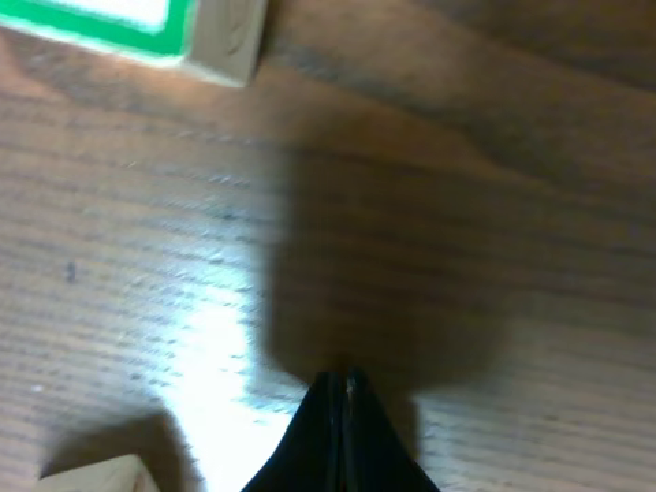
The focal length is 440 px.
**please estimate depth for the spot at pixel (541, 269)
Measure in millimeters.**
87

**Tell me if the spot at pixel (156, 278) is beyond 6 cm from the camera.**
Yes

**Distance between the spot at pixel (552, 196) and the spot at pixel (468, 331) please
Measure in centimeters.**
3.2

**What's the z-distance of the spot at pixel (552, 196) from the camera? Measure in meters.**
0.084

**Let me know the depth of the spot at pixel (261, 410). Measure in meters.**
0.101

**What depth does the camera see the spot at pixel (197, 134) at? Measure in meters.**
0.088

